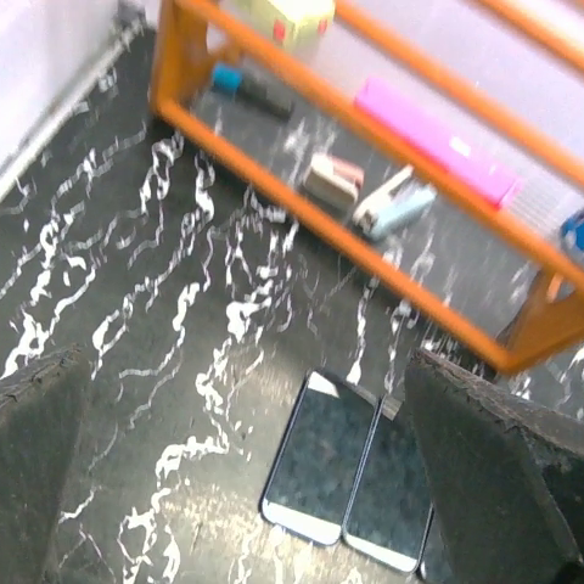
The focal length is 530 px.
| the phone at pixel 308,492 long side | 14.3 cm |
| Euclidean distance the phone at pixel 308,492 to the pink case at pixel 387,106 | 34.0 cm |
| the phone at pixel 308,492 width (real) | 7.3 cm |
